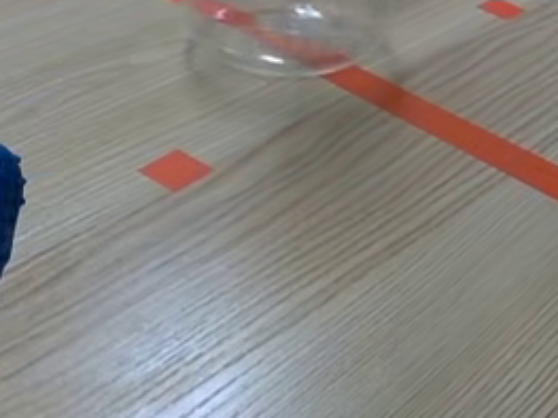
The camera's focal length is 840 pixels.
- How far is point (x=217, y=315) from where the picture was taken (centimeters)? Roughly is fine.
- The camera is 25 centimeters from point (x=217, y=315).
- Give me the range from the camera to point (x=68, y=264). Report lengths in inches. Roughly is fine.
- Around 10 inches.
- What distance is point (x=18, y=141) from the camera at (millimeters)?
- Close to 319 millimeters.
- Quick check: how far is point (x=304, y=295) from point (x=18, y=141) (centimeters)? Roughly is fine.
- That's roughly 13 centimeters.
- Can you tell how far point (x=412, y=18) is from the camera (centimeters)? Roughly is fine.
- Depth: 42 centimeters.
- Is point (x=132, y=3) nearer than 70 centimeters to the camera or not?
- yes
